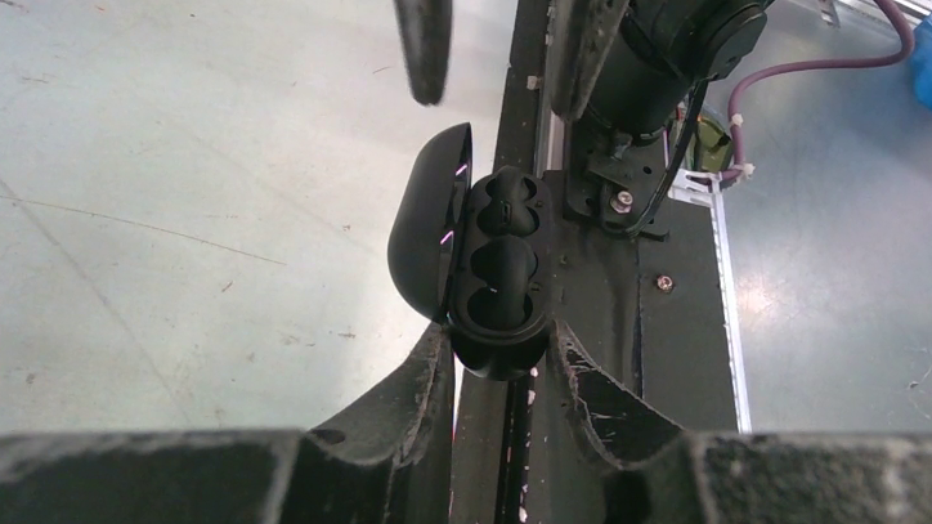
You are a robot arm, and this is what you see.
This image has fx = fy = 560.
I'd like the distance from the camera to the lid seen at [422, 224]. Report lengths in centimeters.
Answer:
12.7 cm
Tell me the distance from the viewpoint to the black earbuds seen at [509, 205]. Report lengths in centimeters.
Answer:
13.9 cm
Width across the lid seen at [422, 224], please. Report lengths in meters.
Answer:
0.014 m
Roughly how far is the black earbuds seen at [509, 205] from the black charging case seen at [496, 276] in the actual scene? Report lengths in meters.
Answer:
0.022 m
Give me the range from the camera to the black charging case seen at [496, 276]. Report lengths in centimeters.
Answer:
12.7 cm
